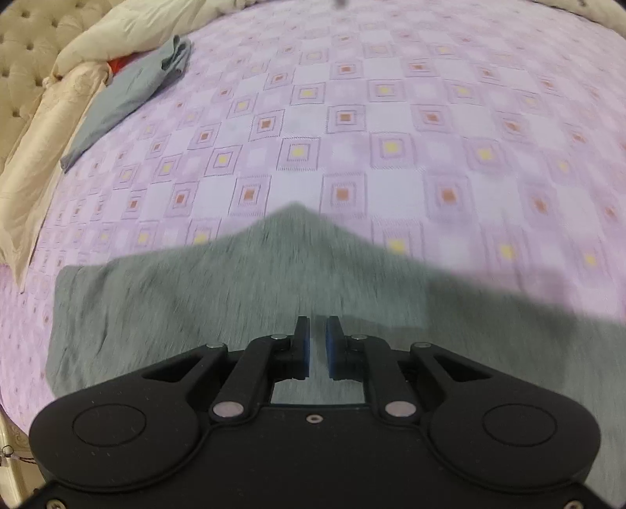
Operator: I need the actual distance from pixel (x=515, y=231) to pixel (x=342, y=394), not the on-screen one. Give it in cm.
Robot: 14.8 cm
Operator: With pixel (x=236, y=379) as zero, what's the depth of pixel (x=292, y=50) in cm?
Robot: 22.7 cm
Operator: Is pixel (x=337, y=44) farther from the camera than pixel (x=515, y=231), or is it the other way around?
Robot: pixel (x=337, y=44)
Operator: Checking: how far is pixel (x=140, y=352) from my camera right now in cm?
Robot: 18.7 cm
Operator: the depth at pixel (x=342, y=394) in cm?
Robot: 15.1 cm
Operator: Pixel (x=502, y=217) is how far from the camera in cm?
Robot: 16.3 cm
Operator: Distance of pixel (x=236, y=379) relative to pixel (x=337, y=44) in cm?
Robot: 36.5 cm
